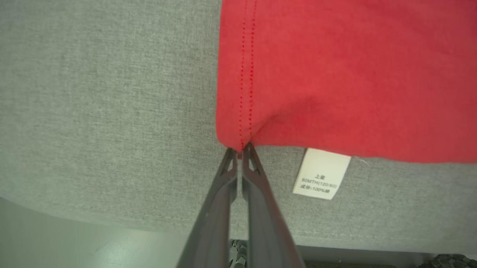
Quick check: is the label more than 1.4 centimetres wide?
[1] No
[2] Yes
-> 2
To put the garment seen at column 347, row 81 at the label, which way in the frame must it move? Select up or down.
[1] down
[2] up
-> 1
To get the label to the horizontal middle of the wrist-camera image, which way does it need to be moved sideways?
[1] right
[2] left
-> 2
